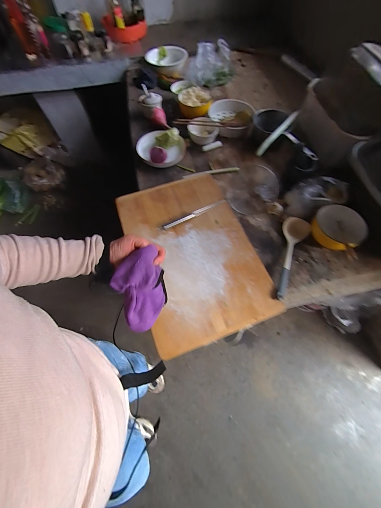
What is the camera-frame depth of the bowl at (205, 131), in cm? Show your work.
Edge pixels: (186, 126), (220, 126)
Physical size across the view ≈ 14.9 cm
Apparent size = 220 - 186 = 34 px
Focal length ≈ 210 px
Depth = focal length · physical size / apparent size = 210 · 14.9 / 34 = 92.0 cm
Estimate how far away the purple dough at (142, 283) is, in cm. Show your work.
Edge pixels: (140, 248), (140, 332)
Physical size across the view ≈ 17.4 cm
Apparent size = 332 - 248 = 84 px
Depth = focal length · physical size / apparent size = 210 · 17.4 / 84 = 43.5 cm
